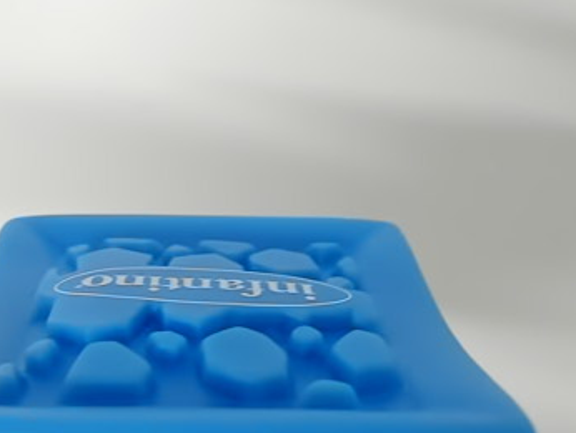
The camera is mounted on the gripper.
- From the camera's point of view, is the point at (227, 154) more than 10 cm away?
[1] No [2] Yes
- [2]
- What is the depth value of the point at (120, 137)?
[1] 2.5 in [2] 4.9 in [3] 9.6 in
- [3]
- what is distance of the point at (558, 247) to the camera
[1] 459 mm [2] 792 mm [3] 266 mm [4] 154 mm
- [3]
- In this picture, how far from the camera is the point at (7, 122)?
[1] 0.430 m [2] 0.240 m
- [2]
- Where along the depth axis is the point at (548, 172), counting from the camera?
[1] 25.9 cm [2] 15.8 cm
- [1]
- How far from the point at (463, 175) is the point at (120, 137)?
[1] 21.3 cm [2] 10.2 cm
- [2]
